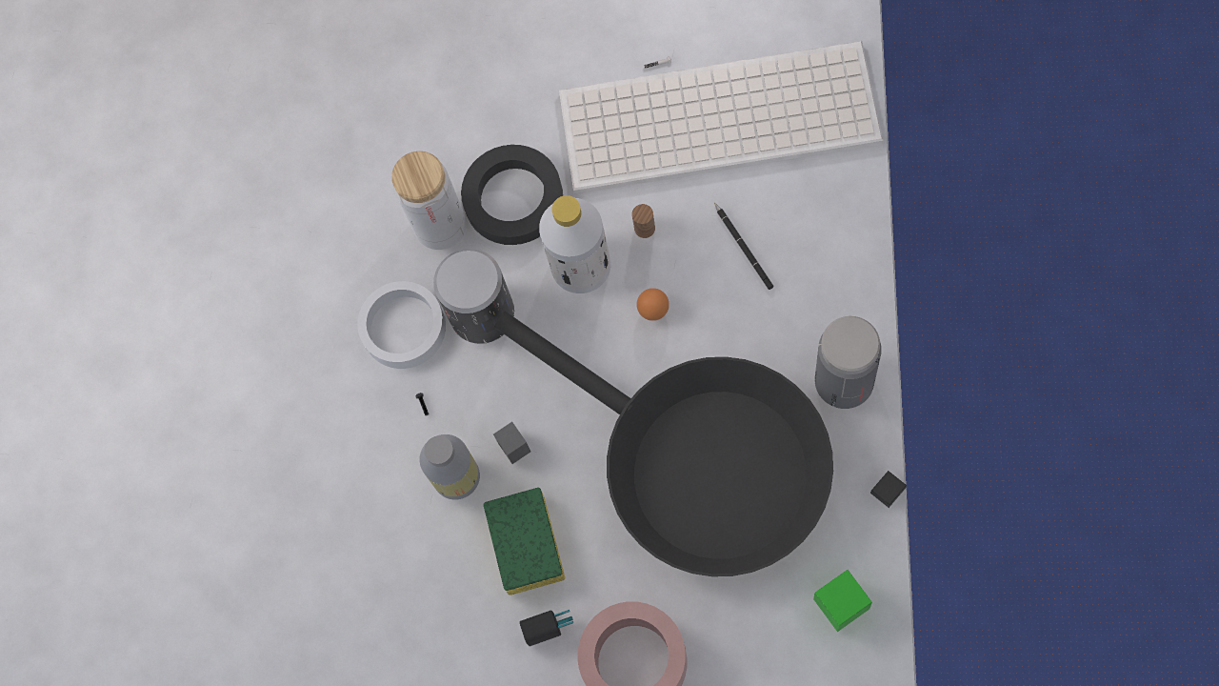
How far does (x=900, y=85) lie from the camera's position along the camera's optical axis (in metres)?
2.94

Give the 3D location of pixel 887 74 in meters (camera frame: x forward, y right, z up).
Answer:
(2.943, 0.482, 0.465)

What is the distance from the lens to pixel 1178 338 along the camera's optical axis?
9.025 ft

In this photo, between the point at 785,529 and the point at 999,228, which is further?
the point at 999,228

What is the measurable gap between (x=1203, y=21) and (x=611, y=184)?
1.47 m

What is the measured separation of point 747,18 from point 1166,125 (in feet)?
3.81

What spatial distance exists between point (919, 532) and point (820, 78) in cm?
97.5

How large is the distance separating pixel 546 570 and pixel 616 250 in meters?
0.38

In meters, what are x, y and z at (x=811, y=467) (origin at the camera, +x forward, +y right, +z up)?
(1.816, 0.217, -0.133)

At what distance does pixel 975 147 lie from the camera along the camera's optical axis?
288.7 centimetres

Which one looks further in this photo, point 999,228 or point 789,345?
point 999,228

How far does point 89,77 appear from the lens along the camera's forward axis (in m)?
2.06

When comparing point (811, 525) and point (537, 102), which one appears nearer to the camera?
point (811, 525)

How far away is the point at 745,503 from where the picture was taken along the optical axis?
5.970 ft

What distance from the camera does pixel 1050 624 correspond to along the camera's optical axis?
2.62 m

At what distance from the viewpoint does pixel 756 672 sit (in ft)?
5.79

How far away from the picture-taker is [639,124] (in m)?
1.96

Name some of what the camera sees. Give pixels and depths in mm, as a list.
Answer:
- cube (842, 600): 1740 mm
- ball (652, 304): 1868 mm
